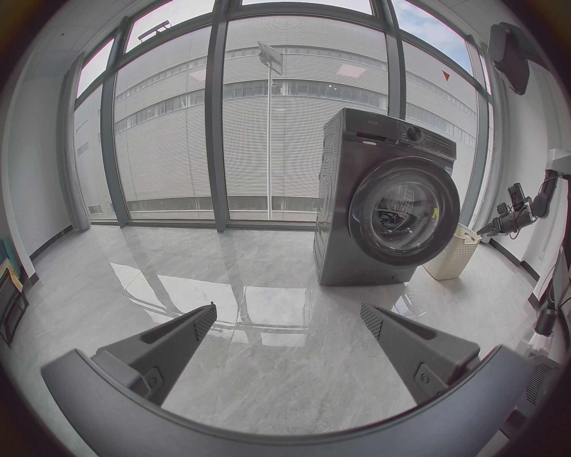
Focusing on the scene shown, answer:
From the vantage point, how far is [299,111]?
3.407ft

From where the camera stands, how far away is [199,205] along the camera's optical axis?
4.610 ft

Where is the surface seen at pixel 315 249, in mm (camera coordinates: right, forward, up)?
(202, 1002, -147)

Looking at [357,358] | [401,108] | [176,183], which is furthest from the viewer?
[176,183]

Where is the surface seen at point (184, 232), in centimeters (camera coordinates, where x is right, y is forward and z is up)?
(-96.0, 132.1, -5.4)

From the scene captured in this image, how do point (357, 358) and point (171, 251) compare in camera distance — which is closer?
point (357, 358)

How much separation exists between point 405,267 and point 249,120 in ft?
4.888

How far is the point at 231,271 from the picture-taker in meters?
0.903

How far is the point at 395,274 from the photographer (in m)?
0.739

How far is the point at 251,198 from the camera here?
1.381m

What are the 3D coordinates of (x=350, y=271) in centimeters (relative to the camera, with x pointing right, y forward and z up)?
(33.9, 73.8, -22.6)

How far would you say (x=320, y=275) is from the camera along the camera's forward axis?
77.6 cm

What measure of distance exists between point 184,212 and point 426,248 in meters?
2.014

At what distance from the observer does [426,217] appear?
0.584 m

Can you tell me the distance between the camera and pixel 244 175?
1.289 meters

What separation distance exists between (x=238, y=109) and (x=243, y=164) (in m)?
0.471

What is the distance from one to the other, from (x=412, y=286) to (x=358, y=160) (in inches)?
33.54

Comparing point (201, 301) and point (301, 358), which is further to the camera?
point (201, 301)

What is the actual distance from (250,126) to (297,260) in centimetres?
110.3

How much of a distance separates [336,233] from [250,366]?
0.633 meters

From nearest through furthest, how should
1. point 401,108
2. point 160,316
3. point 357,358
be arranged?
point 357,358, point 160,316, point 401,108

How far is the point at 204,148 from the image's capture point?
1156mm

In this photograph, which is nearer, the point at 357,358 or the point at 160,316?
the point at 357,358
